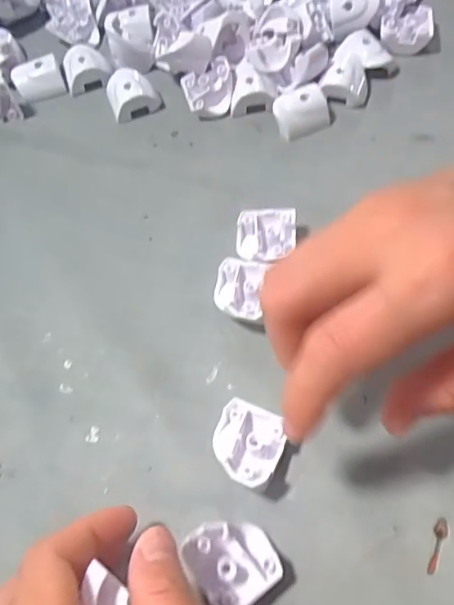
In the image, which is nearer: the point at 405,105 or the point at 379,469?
the point at 379,469

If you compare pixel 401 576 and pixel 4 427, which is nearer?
pixel 401 576

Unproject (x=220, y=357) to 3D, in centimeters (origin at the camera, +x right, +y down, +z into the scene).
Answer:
(-0.3, 2.7, 25.1)

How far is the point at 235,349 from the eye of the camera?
0.251m

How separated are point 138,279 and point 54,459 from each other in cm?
9.9

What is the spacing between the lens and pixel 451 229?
0.151 metres

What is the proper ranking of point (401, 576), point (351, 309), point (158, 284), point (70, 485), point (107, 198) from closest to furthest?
point (351, 309)
point (401, 576)
point (70, 485)
point (158, 284)
point (107, 198)

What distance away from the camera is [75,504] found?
223 mm

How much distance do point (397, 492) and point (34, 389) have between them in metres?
0.174

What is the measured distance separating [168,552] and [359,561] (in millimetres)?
82

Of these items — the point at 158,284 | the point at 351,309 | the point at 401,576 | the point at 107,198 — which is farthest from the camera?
the point at 107,198

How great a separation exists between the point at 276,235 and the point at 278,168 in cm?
6.1

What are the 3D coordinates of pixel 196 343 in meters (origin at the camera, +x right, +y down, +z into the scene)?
(-0.015, 0.021, 0.254)

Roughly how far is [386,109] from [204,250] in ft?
0.483

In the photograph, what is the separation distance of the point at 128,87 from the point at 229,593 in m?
0.281

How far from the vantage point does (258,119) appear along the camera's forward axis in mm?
317

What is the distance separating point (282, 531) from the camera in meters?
0.213

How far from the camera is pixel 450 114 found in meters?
0.312

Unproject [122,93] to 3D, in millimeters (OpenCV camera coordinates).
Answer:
(-66, -131, 318)

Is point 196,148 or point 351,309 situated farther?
point 196,148

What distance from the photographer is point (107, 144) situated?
320 millimetres

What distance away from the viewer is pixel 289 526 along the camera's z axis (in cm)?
21.3

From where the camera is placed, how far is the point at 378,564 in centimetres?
20.4
